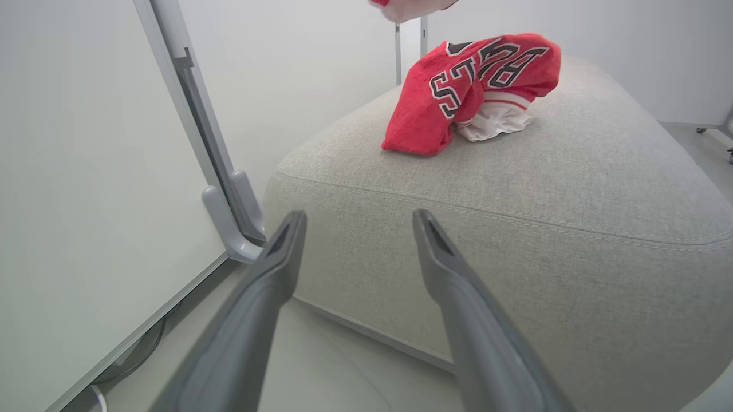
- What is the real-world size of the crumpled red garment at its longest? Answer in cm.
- About 18.7 centimeters.
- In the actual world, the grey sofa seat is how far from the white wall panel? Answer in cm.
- It's about 60.6 centimeters.
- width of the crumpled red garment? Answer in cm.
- The crumpled red garment: about 10.8 centimeters.
